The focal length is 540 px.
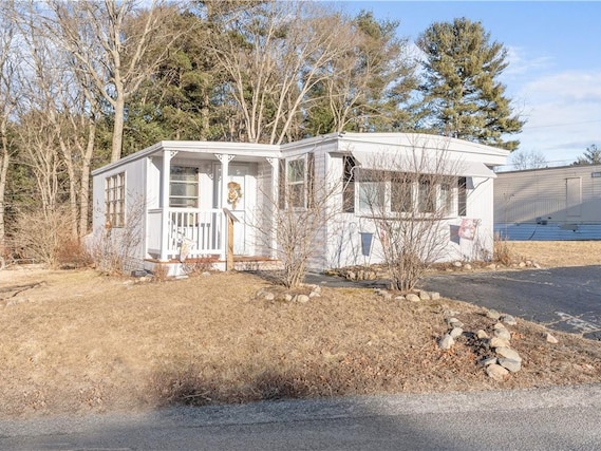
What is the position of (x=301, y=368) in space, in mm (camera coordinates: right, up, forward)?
(10, -1311, 5000)

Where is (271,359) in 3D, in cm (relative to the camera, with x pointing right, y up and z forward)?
(-27, -127, 515)

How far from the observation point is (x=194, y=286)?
8.10 metres

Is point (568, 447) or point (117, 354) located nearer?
point (568, 447)

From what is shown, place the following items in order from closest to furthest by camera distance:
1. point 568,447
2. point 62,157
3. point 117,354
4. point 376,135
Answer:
point 568,447
point 117,354
point 376,135
point 62,157

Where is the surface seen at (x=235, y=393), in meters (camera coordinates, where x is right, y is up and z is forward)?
(-0.56, -1.42, 4.60)

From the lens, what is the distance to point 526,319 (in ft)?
22.2

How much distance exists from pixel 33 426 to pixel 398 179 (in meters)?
5.57

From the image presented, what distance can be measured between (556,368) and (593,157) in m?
54.7

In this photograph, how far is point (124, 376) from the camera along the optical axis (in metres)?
4.90

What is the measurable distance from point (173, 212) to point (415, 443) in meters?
7.99

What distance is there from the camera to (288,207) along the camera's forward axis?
7530 millimetres

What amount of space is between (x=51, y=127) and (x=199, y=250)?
636 inches

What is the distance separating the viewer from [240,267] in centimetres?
1058

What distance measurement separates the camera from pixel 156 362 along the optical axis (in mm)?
5144

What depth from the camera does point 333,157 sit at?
10.4 metres

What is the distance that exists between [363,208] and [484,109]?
21654 mm

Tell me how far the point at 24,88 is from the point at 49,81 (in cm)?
104

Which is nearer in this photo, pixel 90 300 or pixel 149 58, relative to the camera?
pixel 90 300

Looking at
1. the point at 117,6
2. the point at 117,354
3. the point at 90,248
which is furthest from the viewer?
the point at 117,6

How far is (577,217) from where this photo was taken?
68.8 feet

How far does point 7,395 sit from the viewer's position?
460cm

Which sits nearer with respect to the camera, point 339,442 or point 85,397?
point 339,442
